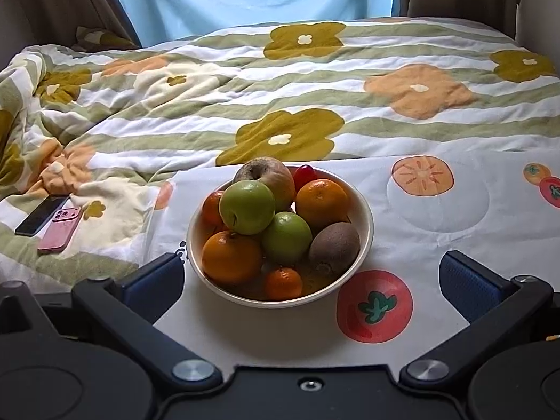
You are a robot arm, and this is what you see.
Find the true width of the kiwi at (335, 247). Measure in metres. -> 0.045 m
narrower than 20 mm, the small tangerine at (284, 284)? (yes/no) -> no
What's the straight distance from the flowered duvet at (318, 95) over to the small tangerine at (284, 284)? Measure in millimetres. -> 730 mm
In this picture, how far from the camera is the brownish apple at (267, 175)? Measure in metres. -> 0.430 m
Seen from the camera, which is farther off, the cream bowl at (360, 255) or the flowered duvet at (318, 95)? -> the flowered duvet
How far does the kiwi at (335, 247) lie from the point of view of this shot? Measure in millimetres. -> 382 mm
